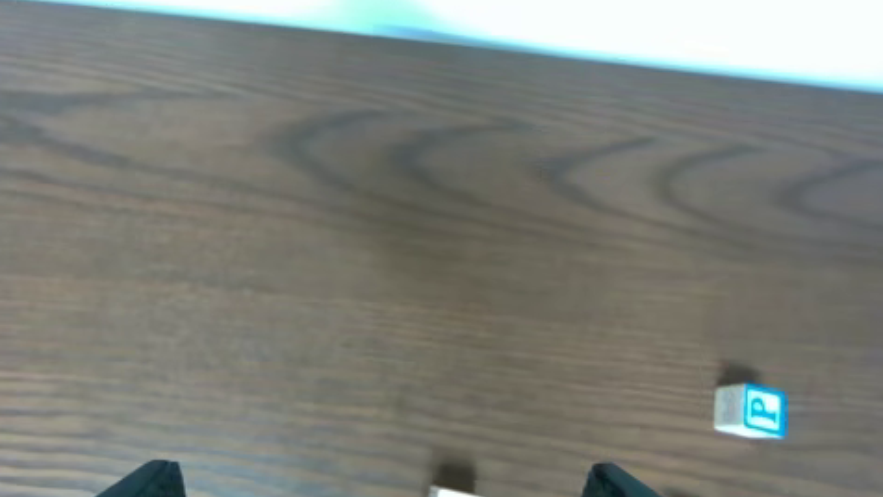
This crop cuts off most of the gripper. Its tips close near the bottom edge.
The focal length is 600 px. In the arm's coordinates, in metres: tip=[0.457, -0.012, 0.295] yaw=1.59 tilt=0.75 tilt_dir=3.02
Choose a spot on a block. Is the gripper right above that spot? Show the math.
Block: pixel (750, 403)
Spot straight below the gripper: (312, 464)
Gap right in the image ~ 0.286 m
Gap up in the image ~ 0.041 m
Image right, in the arm's axes = (cos(yaw), sin(yaw)) = (cos(1.59), sin(1.59)) = (-0.019, 1.000)
Image up, in the arm's axes = (-sin(yaw), cos(yaw)) = (-1.000, -0.019)
Move = gap right * image right + gap up * image up = 0.286 * (-0.019, 1.000) + 0.041 * (-1.000, -0.019) = (-0.046, 0.285) m
Target = tip + move = (0.457, -0.012) + (-0.046, 0.285) = (0.411, 0.273) m
Distance to move = sqrt((-0.046)**2 + 0.285**2) = 0.289 m
Lined up (within 0.02 m)? 0.289 >= 0.02, so no
